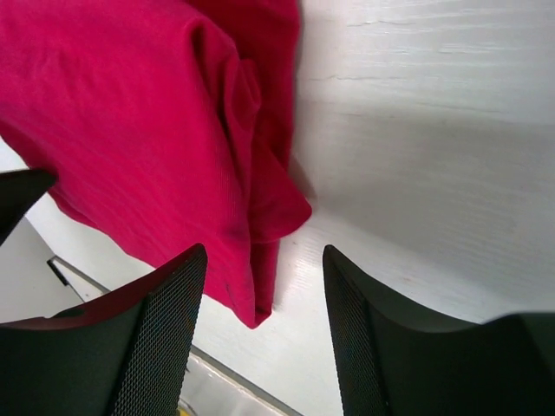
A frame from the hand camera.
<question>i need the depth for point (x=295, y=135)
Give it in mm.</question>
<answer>Roughly 151 mm.</answer>
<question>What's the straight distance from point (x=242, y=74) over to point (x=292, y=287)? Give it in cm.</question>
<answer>Roughly 15.5 cm.</answer>
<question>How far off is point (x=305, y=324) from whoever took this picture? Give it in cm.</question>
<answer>Roughly 25.4 cm.</answer>
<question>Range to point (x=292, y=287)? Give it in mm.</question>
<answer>Roughly 231 mm.</answer>
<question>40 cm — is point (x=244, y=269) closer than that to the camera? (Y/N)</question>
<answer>Y.</answer>
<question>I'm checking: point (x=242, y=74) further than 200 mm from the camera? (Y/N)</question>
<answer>N.</answer>
